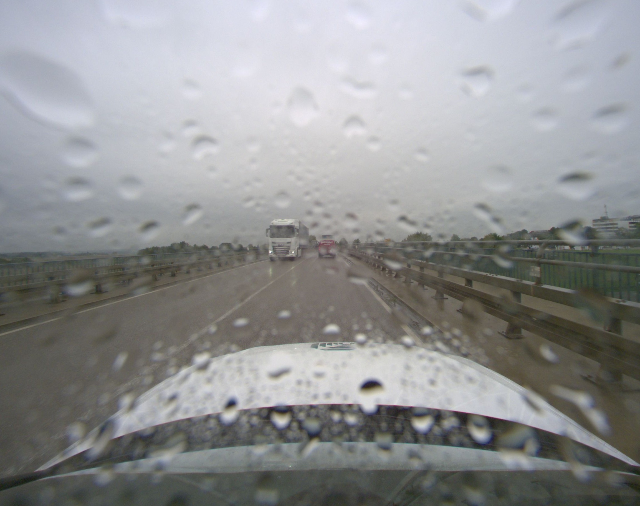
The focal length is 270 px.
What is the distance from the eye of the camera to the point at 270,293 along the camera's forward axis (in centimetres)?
813

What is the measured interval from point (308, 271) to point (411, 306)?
8308mm

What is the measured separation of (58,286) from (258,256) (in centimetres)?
2028

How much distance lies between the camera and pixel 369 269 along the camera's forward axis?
13.8 metres

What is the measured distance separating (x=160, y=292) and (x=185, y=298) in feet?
5.73

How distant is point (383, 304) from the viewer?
6.26 meters

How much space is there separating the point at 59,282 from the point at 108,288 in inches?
99.9

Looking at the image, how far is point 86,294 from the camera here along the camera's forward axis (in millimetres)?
8263

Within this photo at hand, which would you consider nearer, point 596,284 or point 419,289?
point 596,284

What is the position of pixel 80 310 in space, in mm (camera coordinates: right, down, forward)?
(-5731, 1344, 6748)

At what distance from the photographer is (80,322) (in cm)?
559

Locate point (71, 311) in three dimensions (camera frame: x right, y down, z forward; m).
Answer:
(-5.97, 1.37, 6.77)

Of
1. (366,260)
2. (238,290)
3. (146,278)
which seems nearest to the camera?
(238,290)

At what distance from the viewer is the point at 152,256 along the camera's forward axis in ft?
41.1

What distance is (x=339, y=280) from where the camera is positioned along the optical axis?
412 inches

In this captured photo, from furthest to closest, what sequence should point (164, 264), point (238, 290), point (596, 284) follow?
point (164, 264) > point (238, 290) > point (596, 284)

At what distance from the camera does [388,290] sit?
8.10 meters

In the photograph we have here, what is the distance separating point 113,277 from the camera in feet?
29.4

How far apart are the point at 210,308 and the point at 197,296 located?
180 cm

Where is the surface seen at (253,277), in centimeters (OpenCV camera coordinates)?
(-282, 103, 1170)

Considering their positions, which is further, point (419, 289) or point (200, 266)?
point (200, 266)

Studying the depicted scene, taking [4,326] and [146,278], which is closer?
[4,326]

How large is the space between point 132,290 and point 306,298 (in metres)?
5.83
